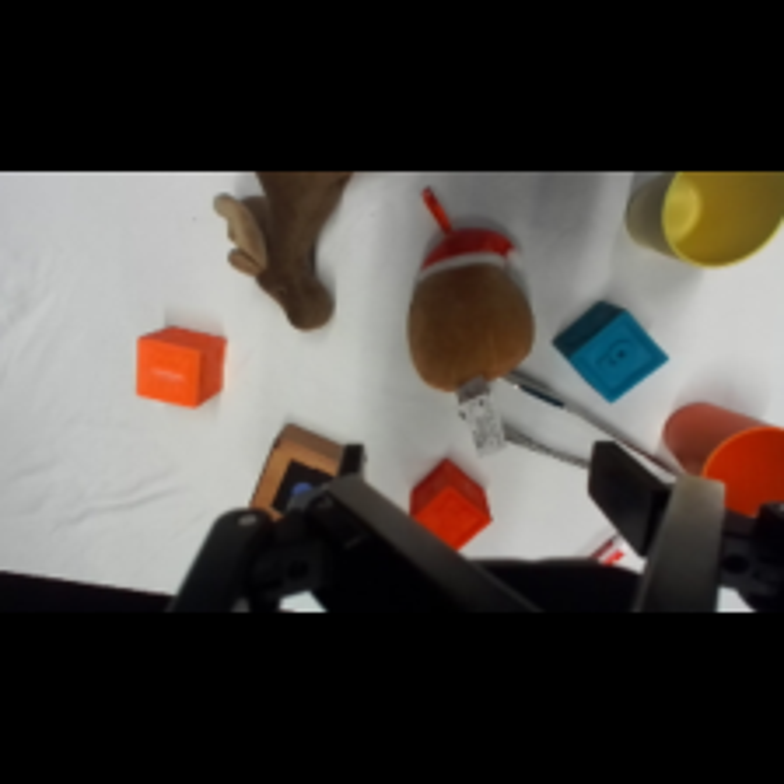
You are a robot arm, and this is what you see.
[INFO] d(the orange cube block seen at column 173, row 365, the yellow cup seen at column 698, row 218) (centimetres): 45
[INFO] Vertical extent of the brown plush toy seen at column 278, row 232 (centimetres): 6
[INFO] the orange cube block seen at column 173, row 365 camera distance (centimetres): 36
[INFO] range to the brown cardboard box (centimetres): 40
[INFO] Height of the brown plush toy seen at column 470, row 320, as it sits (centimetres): 8
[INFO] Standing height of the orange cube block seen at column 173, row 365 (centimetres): 5
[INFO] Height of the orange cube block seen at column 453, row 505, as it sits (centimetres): 5
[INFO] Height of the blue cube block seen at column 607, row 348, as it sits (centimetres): 5
